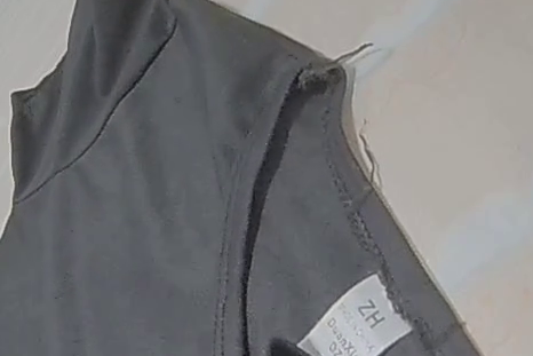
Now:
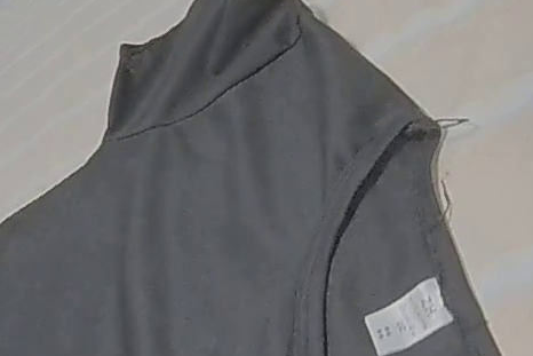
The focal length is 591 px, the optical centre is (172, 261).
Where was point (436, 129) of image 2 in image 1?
[338, 72]
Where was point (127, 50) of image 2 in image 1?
[19, 98]
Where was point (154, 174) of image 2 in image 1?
[61, 226]
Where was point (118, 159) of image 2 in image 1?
[30, 220]
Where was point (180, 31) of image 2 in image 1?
[67, 59]
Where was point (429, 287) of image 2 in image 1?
[369, 288]
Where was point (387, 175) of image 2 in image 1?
[290, 150]
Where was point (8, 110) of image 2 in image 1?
out of view
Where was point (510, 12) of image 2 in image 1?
out of view
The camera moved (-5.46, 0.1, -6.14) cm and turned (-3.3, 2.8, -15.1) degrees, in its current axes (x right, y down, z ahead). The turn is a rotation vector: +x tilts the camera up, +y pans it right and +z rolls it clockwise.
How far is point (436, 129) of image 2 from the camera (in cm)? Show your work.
Same point in image 1: (338, 72)
Lens distortion: too large to triangulate
Depth by eye ≈ 24.0 cm
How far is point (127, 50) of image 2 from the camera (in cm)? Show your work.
Same point in image 1: (19, 98)
Lens distortion: too large to triangulate
Depth by eye ≈ 44.9 cm
